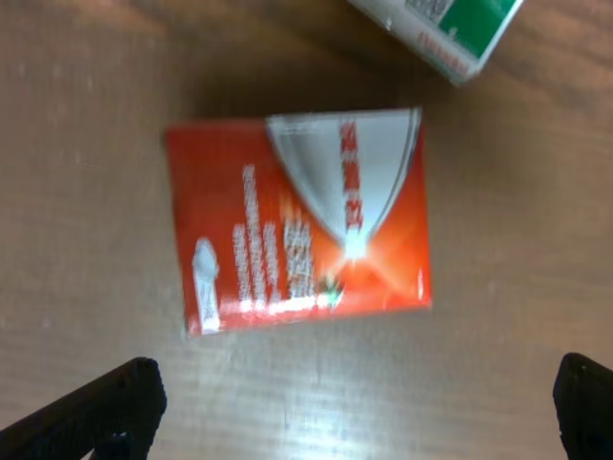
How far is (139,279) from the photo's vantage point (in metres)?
0.175

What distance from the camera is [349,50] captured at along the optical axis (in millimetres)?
165

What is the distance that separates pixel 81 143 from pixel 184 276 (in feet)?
0.240

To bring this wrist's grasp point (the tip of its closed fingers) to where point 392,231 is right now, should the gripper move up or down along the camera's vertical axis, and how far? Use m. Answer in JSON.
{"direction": "up", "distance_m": 0.033}

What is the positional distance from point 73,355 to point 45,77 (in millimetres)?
110

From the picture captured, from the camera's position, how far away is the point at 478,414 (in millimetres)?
186

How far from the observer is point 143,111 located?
16.7 cm

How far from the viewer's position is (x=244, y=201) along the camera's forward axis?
137 millimetres

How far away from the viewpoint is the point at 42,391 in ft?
0.591

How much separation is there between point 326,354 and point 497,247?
8.9 cm

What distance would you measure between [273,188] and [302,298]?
0.125 feet

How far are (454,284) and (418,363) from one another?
3.9 cm

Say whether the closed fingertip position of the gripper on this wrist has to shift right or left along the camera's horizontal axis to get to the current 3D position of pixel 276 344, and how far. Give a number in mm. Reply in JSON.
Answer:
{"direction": "left", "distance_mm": 21}

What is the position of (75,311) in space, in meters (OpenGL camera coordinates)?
(-0.092, -0.033, -0.176)

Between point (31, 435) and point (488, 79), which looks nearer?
point (31, 435)

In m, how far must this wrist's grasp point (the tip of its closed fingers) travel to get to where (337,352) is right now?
0.088

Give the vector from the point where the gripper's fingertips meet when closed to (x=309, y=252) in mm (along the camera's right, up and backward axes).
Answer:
(-8, 26, -45)

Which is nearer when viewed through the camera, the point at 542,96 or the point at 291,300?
the point at 291,300

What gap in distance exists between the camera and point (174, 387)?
18.1cm

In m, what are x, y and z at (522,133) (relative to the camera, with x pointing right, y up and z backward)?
(0.094, 0.042, -0.171)

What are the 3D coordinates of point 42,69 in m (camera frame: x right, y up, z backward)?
(-0.098, 0.060, -0.165)

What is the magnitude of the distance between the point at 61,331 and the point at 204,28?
133 millimetres

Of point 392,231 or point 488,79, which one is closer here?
point 392,231

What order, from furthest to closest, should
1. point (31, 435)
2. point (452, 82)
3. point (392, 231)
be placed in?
point (452, 82)
point (392, 231)
point (31, 435)

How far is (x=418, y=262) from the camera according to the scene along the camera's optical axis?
14.3cm

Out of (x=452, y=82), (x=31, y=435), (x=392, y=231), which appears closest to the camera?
(x=31, y=435)

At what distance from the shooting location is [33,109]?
0.166 metres
